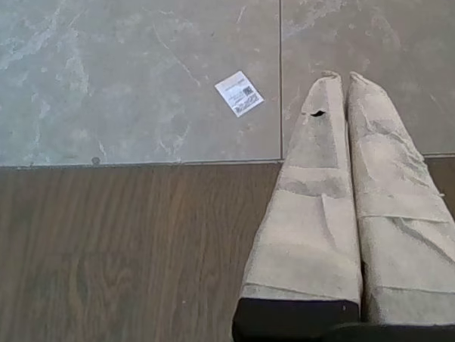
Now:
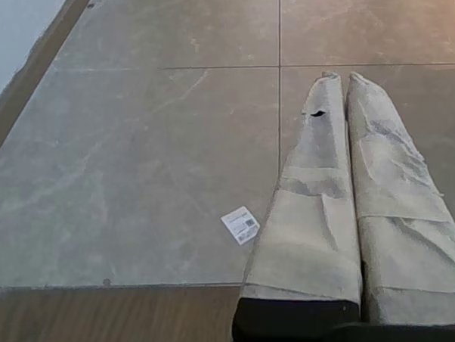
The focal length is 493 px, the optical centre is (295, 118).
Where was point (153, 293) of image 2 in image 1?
[147, 173]
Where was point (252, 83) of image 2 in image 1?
out of view
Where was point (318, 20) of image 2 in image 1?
out of view
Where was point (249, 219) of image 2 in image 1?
[247, 86]
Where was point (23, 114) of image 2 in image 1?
out of view
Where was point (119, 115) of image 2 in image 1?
out of view
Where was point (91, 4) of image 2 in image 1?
out of view
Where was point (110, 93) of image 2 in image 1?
out of view
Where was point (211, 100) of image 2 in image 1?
out of view
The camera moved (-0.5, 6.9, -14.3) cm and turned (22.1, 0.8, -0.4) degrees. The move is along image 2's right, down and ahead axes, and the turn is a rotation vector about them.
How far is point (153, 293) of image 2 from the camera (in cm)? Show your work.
Match in image 1: (147, 173)
Lens distortion: small
With the camera's turn undone = (147, 173) rotated by (-22.1, -0.8, 0.4) degrees = (118, 385)
Disparity in y = 385 − 293 = 92 px
Pixels from centre = 385 − 118 = 267 px
Depth = (focal length × move down − pixels from centre × move ahead) / disparity = (493 × 6.9 − 267 × (-14.3)) / 92 = (3401.7 − (-3818.1)) / 92 = 7219.8 / 92 = 78.5 cm
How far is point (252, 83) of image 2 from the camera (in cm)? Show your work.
Match in image 1: out of view, so can't triangulate
Depth by eye ≈ 122.4 cm
